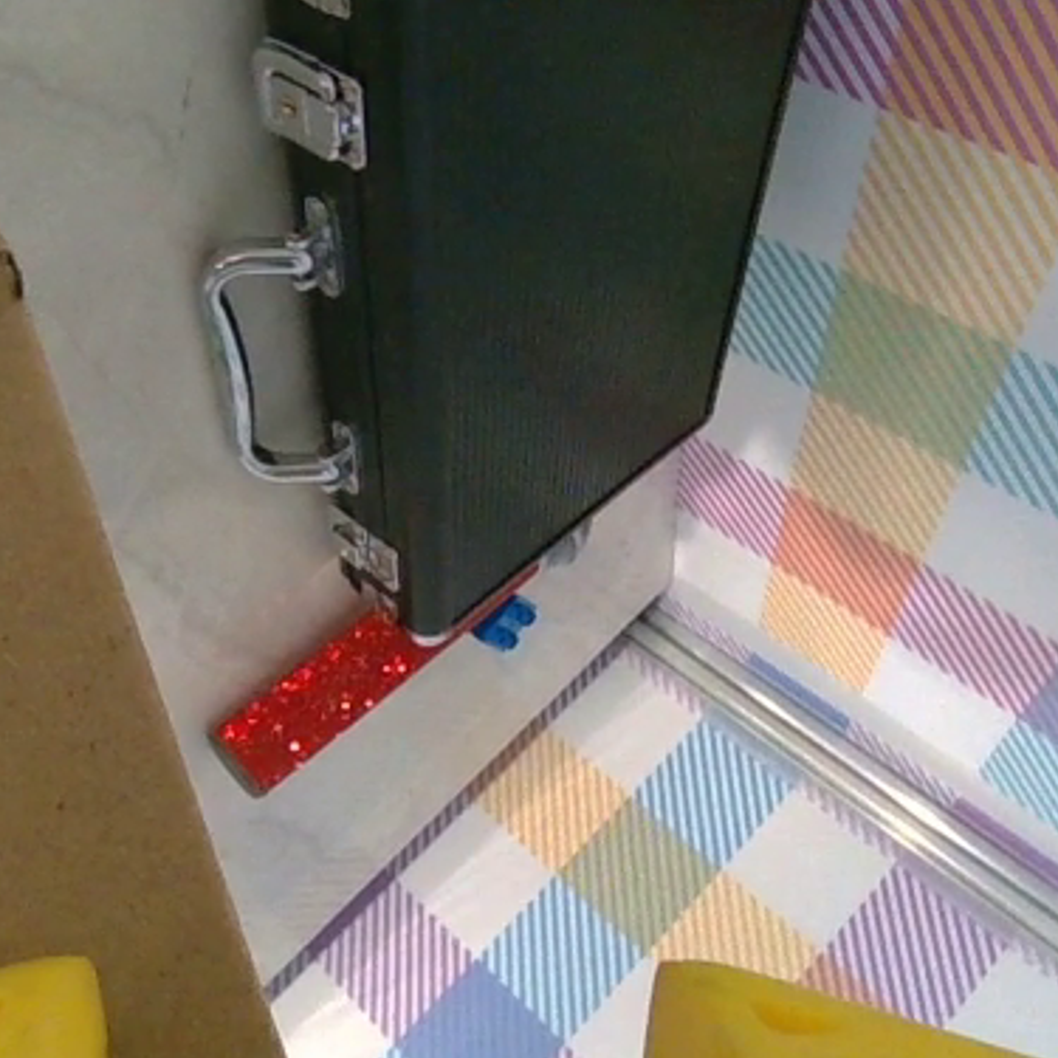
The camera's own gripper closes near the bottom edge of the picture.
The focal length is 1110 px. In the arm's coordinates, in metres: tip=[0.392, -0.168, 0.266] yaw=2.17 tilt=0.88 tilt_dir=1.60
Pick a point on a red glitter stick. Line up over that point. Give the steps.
Red glitter stick: pixel (331, 706)
Going straight down, the gripper lands at: (215, 862)
Offset right in the picture ≈ 0.175 m
Offset up in the picture ≈ -0.342 m, ignoring height (the point only appears above the landing spot because of the viewpoint)
Picture right, in the arm's axes = (cos(yaw), sin(yaw)) = (cos(2.17), sin(2.17)) = (-0.564, 0.826)
Picture up, in the arm's axes = (-sin(yaw), cos(yaw)) = (-0.826, -0.564)
Move = offset right × picture right + offset up × picture up = 0.175 × (-0.564, 0.826) + (-0.342) × (-0.826, -0.564) = (0.184, 0.337) m
Goal = tip + move = (0.392, -0.168) + (0.184, 0.337) = (0.576, 0.169) m
Length of the move = √(0.184² + 0.337²) = 0.384 m
Lined up before the move (within 0.02 m)? 0.384 ≥ 0.02, so no
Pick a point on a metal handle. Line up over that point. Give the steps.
Metal handle: pixel (238, 371)
Going straight down, the gripper lands at: (215, 862)
Offset right in the picture ≈ 0.163 m
Offset up in the picture ≈ -0.149 m, ignoring height (the point only appears above the landing spot because of the viewpoint)
Picture right, in the arm's axes = (cos(yaw), sin(yaw)) = (cos(2.17), sin(2.17)) = (-0.564, 0.826)
Picture up, in the arm's axes = (-sin(yaw), cos(yaw)) = (-0.826, -0.564)
Move = offset right × picture right + offset up × picture up = 0.163 × (-0.564, 0.826) + (-0.149) × (-0.826, -0.564) = (0.031, 0.219) m
Goal = tip + move = (0.392, -0.168) + (0.031, 0.219) = (0.423, 0.051) m
Length of the move = √(0.031² + 0.219²) = 0.221 m
Lined up before the move (within 0.02 m)? 0.221 ≥ 0.02, so no
